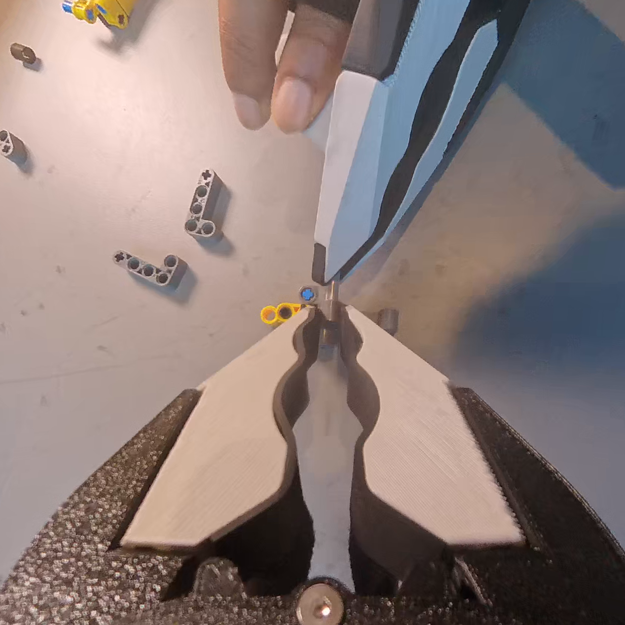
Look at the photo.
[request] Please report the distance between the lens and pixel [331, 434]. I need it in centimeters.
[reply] 16.3 cm.
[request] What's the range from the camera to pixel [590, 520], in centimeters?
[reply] 6.2 cm or so.
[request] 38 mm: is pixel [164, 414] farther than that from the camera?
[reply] yes
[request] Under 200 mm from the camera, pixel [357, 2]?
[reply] yes
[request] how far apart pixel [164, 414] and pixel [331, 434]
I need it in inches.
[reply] About 3.5 in.
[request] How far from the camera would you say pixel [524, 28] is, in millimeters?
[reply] It's about 183 mm away.
